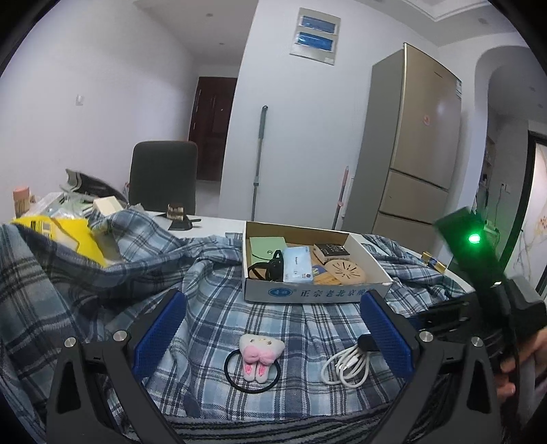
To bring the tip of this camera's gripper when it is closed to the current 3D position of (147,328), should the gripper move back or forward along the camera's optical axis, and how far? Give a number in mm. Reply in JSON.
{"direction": "back", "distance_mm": 63}

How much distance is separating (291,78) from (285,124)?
358 millimetres

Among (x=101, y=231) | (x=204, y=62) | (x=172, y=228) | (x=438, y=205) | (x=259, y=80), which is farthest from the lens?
(x=204, y=62)

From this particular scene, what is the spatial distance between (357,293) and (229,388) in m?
0.224

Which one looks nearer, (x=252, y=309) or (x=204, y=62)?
(x=252, y=309)

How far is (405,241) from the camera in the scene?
1.117 m

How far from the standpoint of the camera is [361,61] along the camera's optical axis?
1.084 meters

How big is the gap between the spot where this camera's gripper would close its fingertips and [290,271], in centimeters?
16.4

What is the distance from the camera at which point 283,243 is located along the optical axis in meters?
0.413

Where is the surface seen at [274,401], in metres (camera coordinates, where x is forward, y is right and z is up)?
(0.143, 0.001, -0.154)

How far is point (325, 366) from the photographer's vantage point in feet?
0.618

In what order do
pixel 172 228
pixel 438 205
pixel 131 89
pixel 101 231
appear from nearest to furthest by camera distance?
pixel 101 231 < pixel 172 228 < pixel 438 205 < pixel 131 89

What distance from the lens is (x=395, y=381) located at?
0.163 metres

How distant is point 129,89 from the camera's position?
143.3 cm

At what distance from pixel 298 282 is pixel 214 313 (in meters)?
0.119

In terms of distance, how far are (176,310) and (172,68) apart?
11.189ft

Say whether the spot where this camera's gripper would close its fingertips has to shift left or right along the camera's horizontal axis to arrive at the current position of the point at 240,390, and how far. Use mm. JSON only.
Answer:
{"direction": "left", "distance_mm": 30}

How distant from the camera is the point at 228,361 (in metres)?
0.180

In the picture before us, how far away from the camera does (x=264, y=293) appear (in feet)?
0.874

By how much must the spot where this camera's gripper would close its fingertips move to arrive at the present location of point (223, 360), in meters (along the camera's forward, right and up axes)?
(0.049, -0.050, -0.098)

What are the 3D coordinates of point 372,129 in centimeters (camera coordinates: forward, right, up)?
(117.3, 66.1, 67.2)

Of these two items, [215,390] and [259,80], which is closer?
[215,390]

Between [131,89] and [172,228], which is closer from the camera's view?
[172,228]

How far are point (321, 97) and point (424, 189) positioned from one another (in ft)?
2.975

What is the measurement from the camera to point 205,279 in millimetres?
289

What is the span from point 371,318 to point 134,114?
2.641 metres

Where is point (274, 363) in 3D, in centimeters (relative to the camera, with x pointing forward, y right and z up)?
(18.7, 0.1, -13.9)
